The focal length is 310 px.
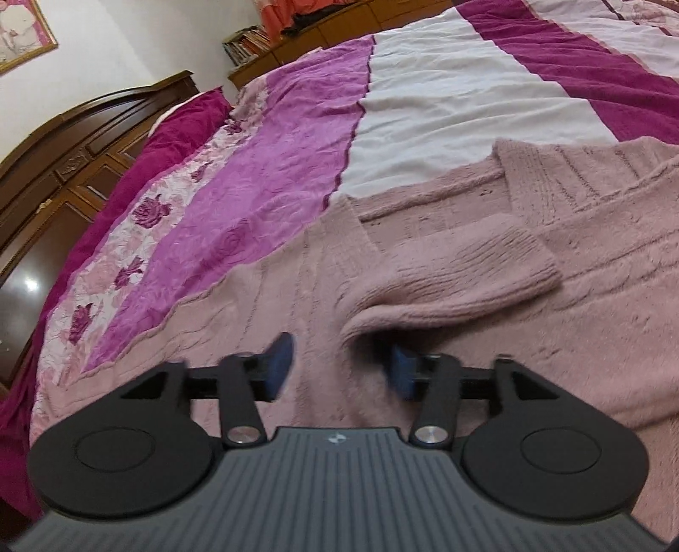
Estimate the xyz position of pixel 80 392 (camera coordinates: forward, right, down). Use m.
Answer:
(0.319, -0.378, 0.187)

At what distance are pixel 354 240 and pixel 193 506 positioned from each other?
0.227m

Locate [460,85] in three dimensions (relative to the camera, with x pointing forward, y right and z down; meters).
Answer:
(0.389, 0.179, -0.262)

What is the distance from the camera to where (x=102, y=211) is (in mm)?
709

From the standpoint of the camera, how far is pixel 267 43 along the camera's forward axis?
2.040 m

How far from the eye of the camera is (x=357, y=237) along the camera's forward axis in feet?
0.827

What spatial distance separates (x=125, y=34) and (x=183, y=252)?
1896 mm

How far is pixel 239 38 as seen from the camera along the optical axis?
2.042m

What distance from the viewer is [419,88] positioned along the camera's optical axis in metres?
0.455

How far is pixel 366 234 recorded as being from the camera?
251 mm

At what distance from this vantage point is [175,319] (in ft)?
0.994

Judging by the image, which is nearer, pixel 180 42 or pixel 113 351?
pixel 113 351

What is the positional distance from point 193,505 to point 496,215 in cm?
20.6

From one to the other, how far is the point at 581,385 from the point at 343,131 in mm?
466

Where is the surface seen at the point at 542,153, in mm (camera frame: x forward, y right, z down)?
(194, 153, -84)

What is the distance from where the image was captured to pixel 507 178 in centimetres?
20.6

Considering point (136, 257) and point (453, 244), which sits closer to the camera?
point (453, 244)

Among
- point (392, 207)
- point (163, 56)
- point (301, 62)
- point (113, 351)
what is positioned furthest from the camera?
point (163, 56)

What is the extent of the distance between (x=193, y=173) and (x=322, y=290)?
2.788 feet

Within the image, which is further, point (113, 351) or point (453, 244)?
point (113, 351)

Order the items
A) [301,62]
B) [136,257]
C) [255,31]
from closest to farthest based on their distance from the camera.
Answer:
[136,257] < [301,62] < [255,31]

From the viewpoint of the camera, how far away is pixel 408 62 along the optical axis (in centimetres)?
56.9

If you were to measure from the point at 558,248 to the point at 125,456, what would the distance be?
0.201 metres
